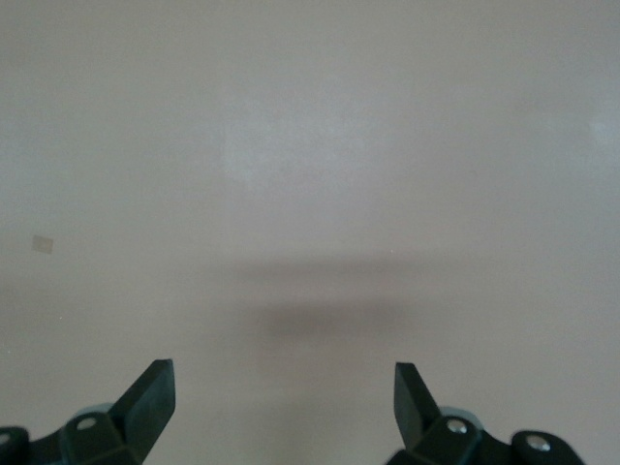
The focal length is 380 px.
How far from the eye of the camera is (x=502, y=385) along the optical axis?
0.587 m

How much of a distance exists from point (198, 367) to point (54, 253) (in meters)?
0.280

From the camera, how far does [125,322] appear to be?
57.5cm

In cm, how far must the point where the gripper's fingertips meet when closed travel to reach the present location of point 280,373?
45.0

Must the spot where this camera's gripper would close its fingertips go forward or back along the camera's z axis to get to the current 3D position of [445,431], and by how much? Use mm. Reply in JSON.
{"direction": "back", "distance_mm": 62}

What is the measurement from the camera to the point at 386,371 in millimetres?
584

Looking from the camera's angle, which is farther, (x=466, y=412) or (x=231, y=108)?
(x=466, y=412)

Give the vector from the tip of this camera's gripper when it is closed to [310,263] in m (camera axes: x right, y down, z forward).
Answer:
(0.008, -0.016, 0.407)

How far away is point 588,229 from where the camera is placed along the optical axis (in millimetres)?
571

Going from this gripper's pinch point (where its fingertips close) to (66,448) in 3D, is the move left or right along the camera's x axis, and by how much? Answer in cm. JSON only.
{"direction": "left", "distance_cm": 5.3}

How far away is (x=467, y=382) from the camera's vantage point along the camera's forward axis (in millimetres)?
586

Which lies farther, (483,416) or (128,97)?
(483,416)

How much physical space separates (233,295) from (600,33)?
2.196 ft

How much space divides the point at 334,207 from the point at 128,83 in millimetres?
355

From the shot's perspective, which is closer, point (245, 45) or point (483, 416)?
point (245, 45)

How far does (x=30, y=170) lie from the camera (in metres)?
0.556

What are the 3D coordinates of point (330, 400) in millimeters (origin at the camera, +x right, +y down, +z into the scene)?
(29, 262, 587)

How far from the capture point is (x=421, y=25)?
0.545 metres

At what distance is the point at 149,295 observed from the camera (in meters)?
0.573

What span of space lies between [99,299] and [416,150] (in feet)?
1.750

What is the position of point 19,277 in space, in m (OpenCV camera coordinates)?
(-0.448, 0.067, 0.568)

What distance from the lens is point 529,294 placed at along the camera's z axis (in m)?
0.578

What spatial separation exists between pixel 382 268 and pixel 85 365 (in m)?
0.485

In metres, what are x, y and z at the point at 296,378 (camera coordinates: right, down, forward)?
(-0.024, 0.225, 0.584)

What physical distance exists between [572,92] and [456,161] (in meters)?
0.200
